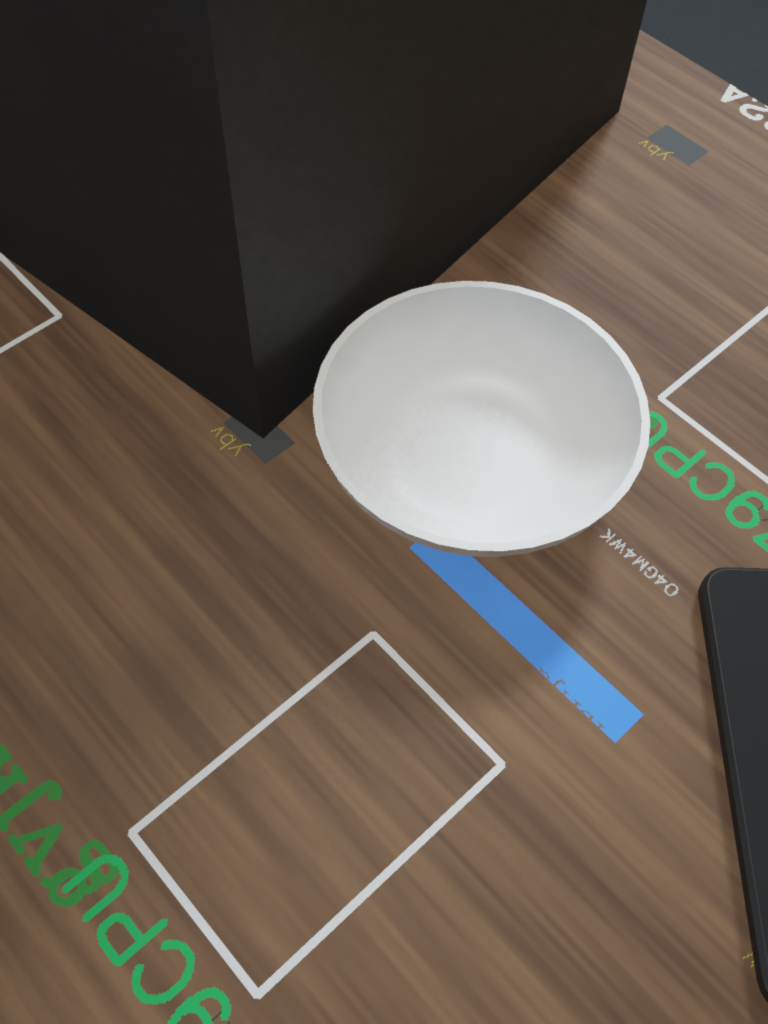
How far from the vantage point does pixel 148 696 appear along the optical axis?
350mm

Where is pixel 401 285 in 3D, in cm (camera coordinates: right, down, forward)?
(0.7, -9.3, 42.8)

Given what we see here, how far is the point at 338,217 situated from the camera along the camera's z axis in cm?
35.8

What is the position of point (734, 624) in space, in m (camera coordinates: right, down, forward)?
(0.121, 0.039, 0.360)

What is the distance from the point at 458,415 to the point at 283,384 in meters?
0.070

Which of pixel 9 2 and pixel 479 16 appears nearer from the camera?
pixel 9 2

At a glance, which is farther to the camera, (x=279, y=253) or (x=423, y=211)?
(x=423, y=211)

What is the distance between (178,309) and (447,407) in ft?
0.361

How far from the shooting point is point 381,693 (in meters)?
0.352

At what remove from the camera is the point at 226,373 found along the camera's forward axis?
0.388 m

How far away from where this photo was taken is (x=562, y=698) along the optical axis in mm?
353

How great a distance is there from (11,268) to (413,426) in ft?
0.632

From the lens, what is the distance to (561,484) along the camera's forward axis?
392 mm

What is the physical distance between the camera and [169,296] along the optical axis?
375 mm

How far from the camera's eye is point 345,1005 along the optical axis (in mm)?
302

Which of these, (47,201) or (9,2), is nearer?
(9,2)

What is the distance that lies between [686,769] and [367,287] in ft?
0.694
